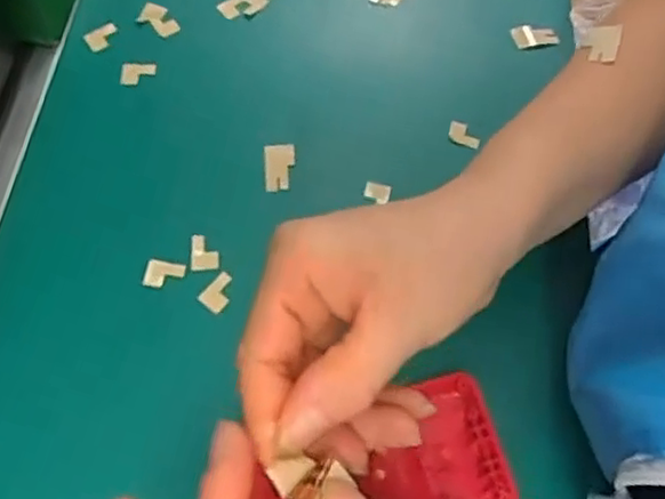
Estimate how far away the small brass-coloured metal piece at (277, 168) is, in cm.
39.5
